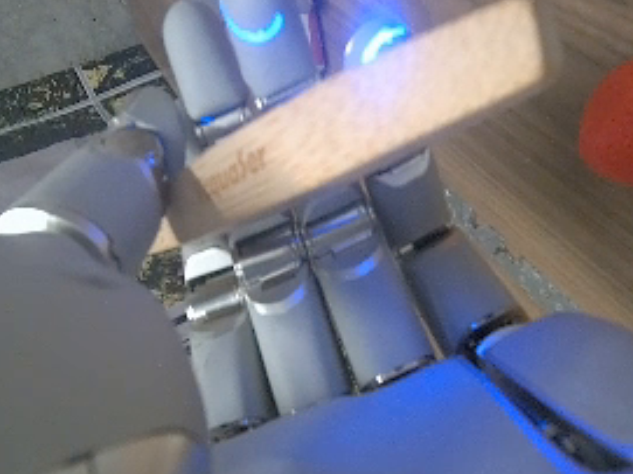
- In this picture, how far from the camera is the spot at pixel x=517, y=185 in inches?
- 11.2 inches
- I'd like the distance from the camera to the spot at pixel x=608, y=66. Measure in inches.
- 8.8 inches
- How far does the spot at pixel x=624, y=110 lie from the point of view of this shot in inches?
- 7.2 inches
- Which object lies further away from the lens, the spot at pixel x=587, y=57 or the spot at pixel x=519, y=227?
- The spot at pixel x=519, y=227
